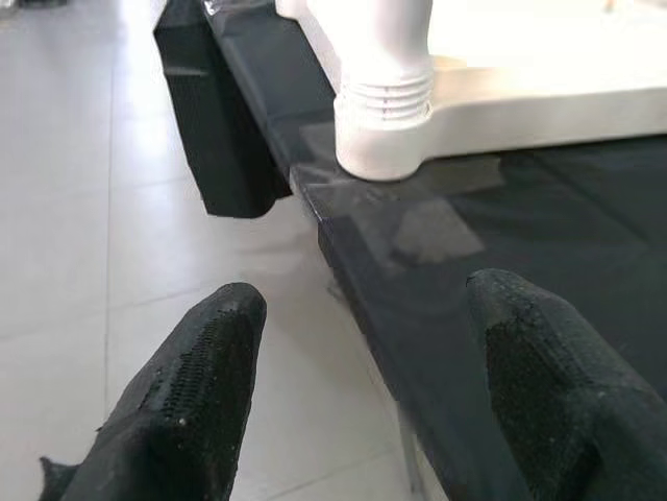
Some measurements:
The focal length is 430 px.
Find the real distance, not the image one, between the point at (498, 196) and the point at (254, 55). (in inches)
~9.6in.
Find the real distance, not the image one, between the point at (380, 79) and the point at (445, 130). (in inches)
~2.1in.
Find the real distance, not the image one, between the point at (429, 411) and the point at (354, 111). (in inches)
~5.8in.
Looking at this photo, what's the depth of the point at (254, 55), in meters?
~0.357m.
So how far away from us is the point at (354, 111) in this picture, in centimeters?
~21.6cm.
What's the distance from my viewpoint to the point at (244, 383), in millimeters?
~83mm.
